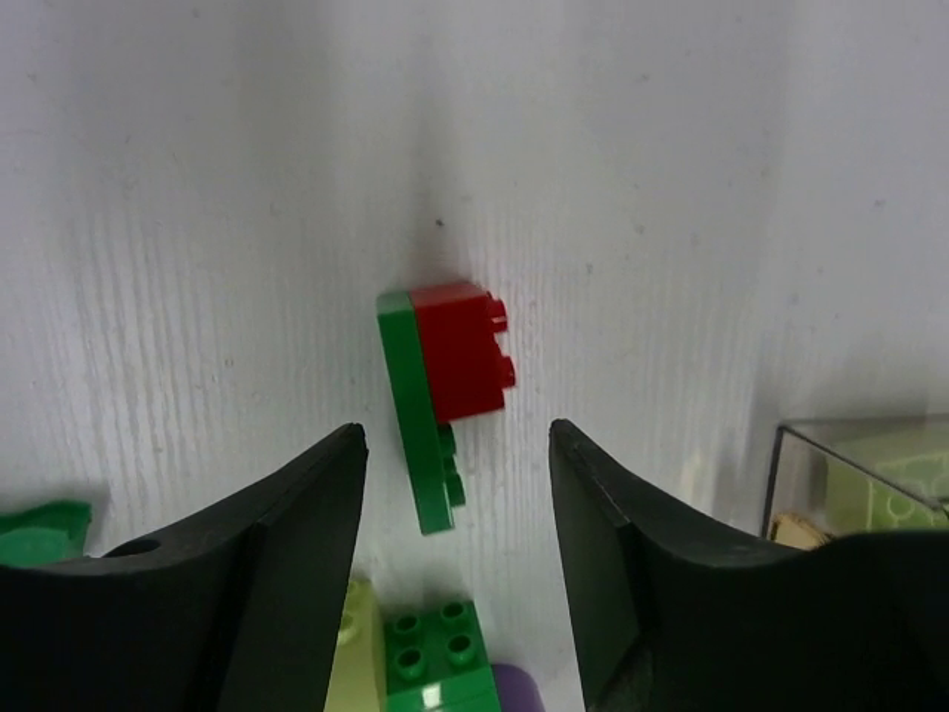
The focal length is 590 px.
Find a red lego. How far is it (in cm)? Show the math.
Location: (460, 318)
Opposite edges: (424, 358), (495, 343)
Size in the image = √((495 − 424)² + (358 − 343)²) = 73 px
Physical size ≈ 1.9 cm
Depth = focal length × physical size / size in the image = 590 × 1.9 / 73 = 15.4 cm
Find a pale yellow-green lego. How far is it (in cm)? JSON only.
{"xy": [358, 681], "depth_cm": 16.1}
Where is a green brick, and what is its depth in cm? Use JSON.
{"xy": [436, 656], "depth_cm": 18.4}
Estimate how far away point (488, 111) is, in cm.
16.7
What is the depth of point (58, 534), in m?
0.17
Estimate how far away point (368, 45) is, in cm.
15.8
